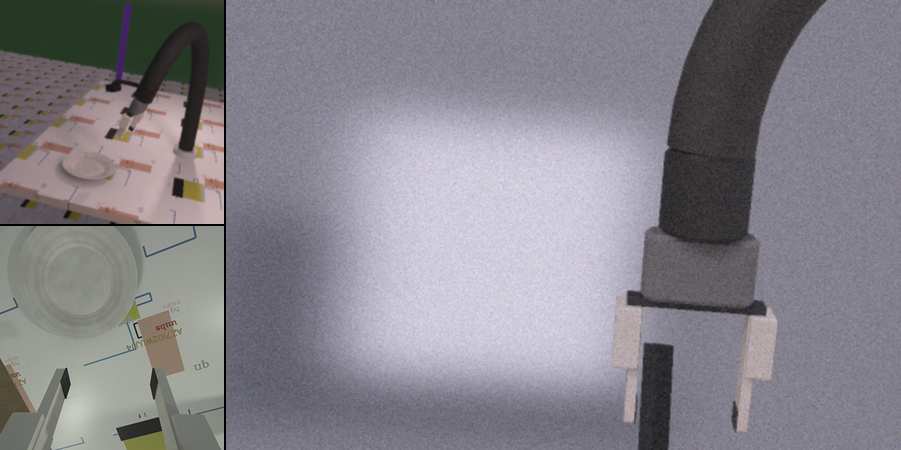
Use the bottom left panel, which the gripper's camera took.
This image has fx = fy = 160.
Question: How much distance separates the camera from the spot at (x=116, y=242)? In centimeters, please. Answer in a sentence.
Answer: In this image, the depth of the spot at (x=116, y=242) is roughly 21.9 cm.

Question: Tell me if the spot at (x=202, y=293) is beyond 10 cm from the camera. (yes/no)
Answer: Yes

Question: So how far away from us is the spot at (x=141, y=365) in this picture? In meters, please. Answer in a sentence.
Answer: Seen from the camera, the spot at (x=141, y=365) lies at a depth of 0.280 m.

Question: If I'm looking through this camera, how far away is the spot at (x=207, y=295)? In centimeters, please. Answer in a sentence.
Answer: The depth of the spot at (x=207, y=295) is 24.6 cm.

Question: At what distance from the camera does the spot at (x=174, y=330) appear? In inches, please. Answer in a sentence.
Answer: The estimated depth of the spot at (x=174, y=330) from the camera is 10.3 in.

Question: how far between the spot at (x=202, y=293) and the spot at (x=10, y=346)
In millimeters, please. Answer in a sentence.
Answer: The 3D distance between the spot at (x=202, y=293) and the spot at (x=10, y=346) comes to 330 mm.

